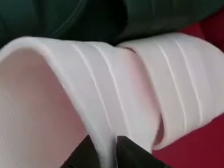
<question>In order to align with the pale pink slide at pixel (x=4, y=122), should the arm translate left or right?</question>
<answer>My answer: left.</answer>
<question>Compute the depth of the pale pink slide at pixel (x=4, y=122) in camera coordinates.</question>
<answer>Roughly 12.7 cm from the viewpoint.</answer>
